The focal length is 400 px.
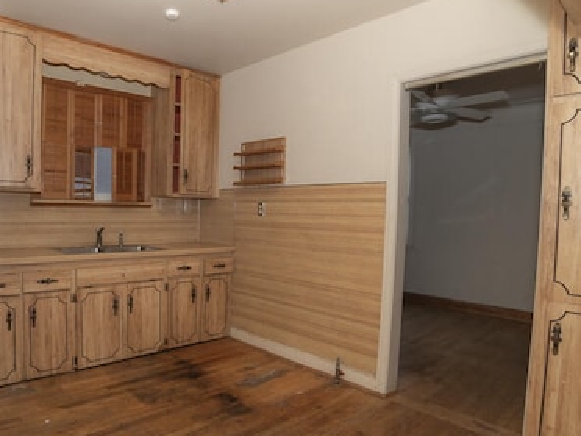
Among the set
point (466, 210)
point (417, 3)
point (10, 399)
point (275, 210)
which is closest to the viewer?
point (10, 399)

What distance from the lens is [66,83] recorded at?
3.18 m

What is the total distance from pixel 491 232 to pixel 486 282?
65cm

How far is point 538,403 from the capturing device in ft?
6.91

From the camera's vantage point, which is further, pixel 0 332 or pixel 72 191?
pixel 72 191

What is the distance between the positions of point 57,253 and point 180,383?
140 centimetres

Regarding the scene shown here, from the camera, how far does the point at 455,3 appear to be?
2697mm

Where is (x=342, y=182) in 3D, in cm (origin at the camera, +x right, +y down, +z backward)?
(35, -27, -316)

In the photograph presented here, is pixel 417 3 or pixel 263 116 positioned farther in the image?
pixel 263 116

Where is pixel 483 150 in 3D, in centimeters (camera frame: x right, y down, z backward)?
(243, -87, -591)

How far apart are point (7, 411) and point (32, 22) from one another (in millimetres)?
2690

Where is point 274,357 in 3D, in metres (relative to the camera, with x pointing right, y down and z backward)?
(-0.18, 1.21, -3.49)

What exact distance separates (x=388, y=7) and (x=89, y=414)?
3.24m

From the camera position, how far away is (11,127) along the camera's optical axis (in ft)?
8.51

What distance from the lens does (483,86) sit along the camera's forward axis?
4.52 meters

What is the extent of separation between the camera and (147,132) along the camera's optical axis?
149 inches

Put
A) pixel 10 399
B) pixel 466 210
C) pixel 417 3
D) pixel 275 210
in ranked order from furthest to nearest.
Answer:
pixel 466 210 → pixel 275 210 → pixel 417 3 → pixel 10 399

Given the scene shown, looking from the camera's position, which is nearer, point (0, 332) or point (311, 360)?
point (0, 332)

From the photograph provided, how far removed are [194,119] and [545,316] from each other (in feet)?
10.1

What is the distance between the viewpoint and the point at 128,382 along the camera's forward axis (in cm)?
271

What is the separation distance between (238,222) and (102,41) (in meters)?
1.99

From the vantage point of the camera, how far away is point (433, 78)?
2.80 meters

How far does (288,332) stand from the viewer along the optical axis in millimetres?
3461
